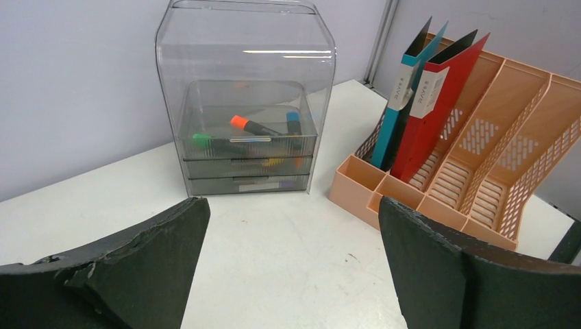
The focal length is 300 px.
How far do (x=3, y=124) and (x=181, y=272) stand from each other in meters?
0.587

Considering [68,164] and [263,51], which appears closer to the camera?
[263,51]

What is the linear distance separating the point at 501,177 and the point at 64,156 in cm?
95.5

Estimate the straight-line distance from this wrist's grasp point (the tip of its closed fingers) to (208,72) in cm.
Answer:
33.7

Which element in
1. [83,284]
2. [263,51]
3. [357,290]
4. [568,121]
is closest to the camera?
[83,284]

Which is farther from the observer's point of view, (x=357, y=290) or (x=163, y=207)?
(x=163, y=207)

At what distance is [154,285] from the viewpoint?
0.096m

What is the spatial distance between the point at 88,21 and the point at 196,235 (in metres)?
0.522

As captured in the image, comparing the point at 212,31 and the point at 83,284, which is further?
the point at 212,31

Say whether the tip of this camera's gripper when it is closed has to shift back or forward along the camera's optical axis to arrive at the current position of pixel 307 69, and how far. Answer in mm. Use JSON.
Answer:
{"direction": "forward", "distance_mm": 289}

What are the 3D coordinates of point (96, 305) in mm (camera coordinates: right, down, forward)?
(-46, 32, 68)

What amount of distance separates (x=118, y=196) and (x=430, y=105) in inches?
23.78

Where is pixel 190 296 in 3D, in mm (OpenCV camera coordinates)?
(-164, 204, 467)

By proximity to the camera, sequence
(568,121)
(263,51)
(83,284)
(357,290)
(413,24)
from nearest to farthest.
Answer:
(83,284) → (263,51) → (357,290) → (568,121) → (413,24)

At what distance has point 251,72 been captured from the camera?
1.425ft

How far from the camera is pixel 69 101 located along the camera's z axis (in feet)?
1.735

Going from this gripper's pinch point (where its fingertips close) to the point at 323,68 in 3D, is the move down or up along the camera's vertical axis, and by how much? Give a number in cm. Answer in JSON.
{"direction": "up", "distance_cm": 16.4}

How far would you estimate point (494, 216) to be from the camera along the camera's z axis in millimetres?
637

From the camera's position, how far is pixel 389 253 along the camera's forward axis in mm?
132

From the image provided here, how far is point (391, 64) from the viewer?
0.935 metres

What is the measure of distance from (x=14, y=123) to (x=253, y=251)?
46.1 cm

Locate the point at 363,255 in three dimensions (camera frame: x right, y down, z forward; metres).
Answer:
(0.128, 0.164, 0.552)

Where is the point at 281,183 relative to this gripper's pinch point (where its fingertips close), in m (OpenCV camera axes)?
(-0.026, 0.015, 0.467)

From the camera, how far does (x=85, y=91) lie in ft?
1.756

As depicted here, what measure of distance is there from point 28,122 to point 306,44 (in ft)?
1.631

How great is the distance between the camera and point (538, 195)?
747 millimetres

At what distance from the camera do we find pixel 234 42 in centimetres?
40.1
